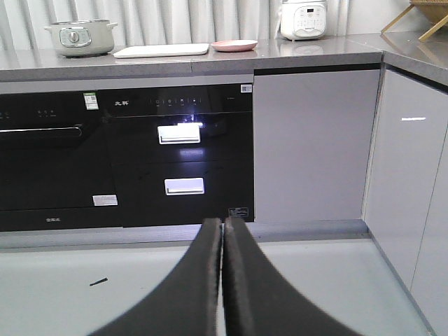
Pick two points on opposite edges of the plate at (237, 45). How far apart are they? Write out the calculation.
Physical size ≈ 17.7 cm
Opposite edges: (211, 45), (255, 45)
Size in pixels = 255 - 211 = 44 px
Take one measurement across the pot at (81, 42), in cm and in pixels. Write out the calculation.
Physical size ≈ 13.1 cm
Opposite edges: (80, 21), (82, 55)
Size in pixels = √((82 - 80)² + (55 - 21)²) = 34 px
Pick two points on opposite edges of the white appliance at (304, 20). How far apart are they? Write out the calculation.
Physical size ≈ 20.9 cm
Opposite edges: (281, 20), (325, 20)
Size in pixels = 325 - 281 = 44 px
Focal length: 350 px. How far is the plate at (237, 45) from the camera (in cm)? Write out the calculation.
Distance = focal length · physical size / size in pixels = 350 · 17.7 / 44 = 140.8 cm
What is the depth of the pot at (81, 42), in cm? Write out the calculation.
Distance = focal length · physical size / size in pixels = 350 · 13.1 / 34 = 134.9 cm
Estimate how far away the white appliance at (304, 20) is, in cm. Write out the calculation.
Distance = focal length · physical size / size in pixels = 350 · 20.9 / 44 = 166.2 cm
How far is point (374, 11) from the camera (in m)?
1.743
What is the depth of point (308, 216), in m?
1.544
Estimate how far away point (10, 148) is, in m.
1.398
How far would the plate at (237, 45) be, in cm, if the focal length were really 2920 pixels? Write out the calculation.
Distance = focal length · physical size / size in pixels = 2920 · 17.7 / 44 = 1174.6 cm
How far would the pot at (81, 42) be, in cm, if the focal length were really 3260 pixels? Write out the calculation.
Distance = focal length · physical size / size in pixels = 3260 · 13.1 / 34 = 1256.1 cm
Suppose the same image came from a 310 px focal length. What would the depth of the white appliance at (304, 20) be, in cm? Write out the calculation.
Distance = focal length · physical size / size in pixels = 310 · 20.9 / 44 = 147.2 cm
